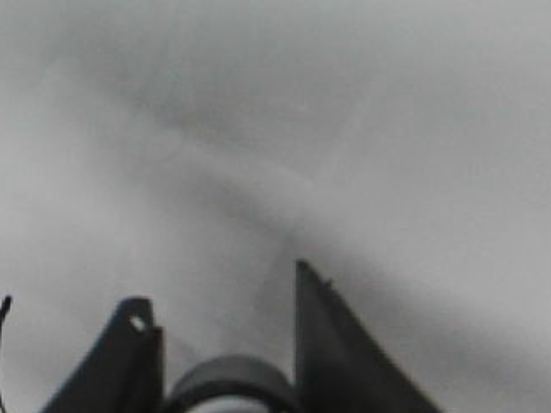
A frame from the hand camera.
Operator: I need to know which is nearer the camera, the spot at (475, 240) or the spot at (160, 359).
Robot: The spot at (160, 359)
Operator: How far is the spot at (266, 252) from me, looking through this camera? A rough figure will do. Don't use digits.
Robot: Nineteen centimetres
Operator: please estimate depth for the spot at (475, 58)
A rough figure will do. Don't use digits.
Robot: Sixteen centimetres
